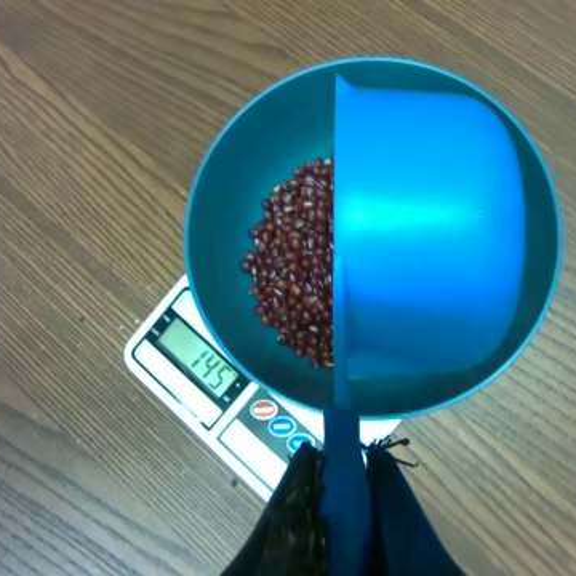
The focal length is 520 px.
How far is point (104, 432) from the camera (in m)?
0.318
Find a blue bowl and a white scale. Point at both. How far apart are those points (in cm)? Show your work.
Blue bowl: pixel (279, 133), depth: about 27.0 cm
White scale: pixel (252, 424), depth: about 29.9 cm
Gap across the image: about 16.1 cm
Depth gap = 29.9 - 27.0 = 2.9 cm
Straight-line distance = sqrt(gap across the image^2 + depth gap^2) = sqrt(16.1^2 + 2.9^2) = 16.4 cm
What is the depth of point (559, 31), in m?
0.361
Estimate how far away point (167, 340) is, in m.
0.311
